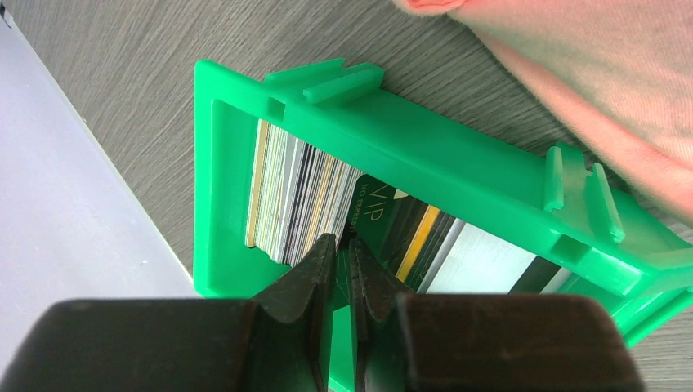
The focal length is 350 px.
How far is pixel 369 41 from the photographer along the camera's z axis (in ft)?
0.542

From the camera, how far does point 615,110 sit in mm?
111

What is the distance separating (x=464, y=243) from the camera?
0.538 ft

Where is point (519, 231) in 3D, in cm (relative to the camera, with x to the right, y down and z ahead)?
(4.3, 0.8, 8.7)

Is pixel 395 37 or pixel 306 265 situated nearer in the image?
pixel 306 265

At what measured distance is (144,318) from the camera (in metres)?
0.033

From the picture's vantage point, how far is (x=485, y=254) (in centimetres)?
16.3

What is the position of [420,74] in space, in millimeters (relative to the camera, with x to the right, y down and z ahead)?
(34, -56, 160)

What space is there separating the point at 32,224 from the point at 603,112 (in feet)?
1.390

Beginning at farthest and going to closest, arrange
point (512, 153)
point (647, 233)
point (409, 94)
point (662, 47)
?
1. point (409, 94)
2. point (512, 153)
3. point (647, 233)
4. point (662, 47)

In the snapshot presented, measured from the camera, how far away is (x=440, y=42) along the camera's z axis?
0.494ft

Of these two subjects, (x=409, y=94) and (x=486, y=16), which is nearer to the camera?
(x=486, y=16)

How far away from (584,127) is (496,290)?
0.266 feet

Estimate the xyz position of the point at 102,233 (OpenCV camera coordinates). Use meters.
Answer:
(-0.247, 0.036, 0.354)

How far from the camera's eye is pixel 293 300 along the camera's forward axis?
0.078 meters

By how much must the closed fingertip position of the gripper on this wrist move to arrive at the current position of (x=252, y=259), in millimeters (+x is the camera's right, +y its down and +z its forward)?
(-47, 14, 38)

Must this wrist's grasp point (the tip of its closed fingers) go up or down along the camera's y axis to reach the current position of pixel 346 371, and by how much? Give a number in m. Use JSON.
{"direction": "down", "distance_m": 0.060}

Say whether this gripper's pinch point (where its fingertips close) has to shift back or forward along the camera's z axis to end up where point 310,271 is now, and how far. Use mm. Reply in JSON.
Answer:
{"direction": "back", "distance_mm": 50}

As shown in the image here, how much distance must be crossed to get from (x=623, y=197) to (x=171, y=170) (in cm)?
28.9

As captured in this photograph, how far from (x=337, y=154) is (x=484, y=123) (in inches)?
3.35

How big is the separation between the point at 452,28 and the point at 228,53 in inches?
5.10

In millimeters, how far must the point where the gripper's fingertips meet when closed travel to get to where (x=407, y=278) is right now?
52

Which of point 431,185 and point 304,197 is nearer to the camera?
point 431,185

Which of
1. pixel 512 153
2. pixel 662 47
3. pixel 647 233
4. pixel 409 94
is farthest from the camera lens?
pixel 409 94

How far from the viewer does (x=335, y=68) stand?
143 millimetres

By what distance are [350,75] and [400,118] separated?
25 millimetres

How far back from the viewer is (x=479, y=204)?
0.089 meters
